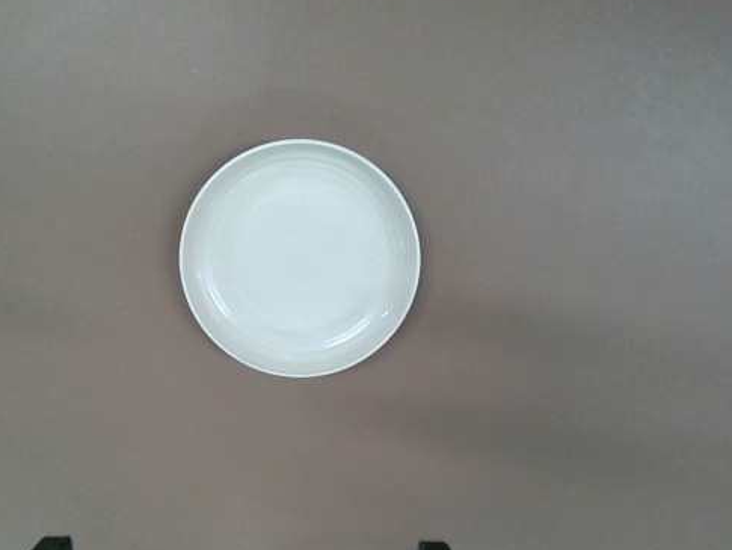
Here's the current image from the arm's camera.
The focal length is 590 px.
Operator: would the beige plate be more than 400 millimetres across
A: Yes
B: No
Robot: B: No
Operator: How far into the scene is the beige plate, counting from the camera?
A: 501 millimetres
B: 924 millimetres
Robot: A: 501 millimetres
